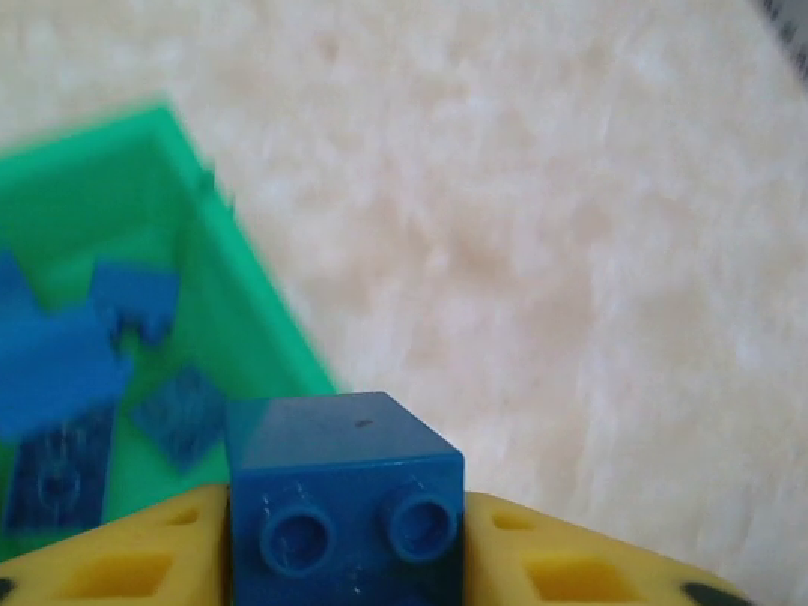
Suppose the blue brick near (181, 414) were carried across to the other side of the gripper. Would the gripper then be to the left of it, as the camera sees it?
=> Yes.
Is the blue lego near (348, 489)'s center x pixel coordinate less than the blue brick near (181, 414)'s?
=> No.
